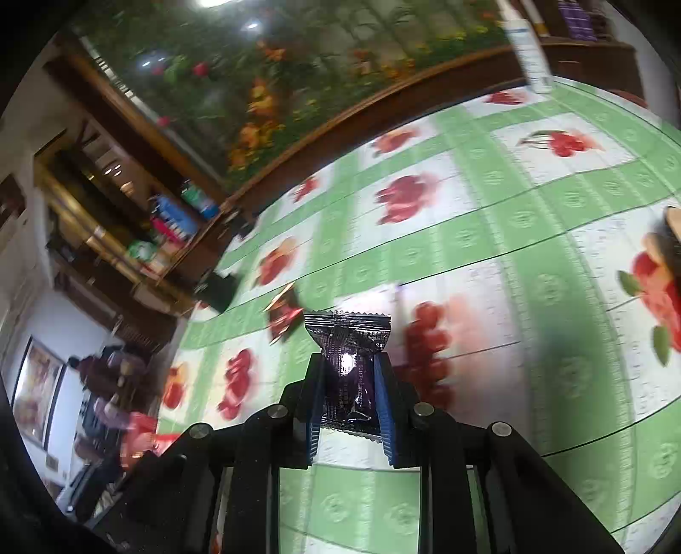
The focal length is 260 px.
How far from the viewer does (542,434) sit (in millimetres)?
91

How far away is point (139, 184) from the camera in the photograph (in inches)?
55.32

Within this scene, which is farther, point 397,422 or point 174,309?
point 174,309

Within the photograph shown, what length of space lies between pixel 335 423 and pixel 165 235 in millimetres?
2171

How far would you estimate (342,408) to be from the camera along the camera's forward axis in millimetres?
106

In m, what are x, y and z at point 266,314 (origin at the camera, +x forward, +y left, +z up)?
(0.305, 0.098, -0.025)

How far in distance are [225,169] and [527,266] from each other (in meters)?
1.495

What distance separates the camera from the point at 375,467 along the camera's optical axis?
0.438 feet

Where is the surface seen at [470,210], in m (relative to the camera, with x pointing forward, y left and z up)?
(0.205, -0.108, 0.073)

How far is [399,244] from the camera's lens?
23.6 cm

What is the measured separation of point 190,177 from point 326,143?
2.592ft

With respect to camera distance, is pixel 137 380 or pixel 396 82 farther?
pixel 137 380

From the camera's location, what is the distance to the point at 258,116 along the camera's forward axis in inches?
38.08

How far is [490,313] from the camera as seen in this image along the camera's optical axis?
148 millimetres

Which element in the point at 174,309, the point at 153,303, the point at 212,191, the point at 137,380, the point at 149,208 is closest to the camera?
the point at 212,191

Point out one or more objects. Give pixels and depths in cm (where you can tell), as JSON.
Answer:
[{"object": "open glasses case", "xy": [670, 238]}, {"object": "dark purple snack packet", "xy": [349, 358], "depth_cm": 11.6}]

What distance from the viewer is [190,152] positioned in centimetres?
110.9

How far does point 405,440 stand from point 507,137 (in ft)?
1.065
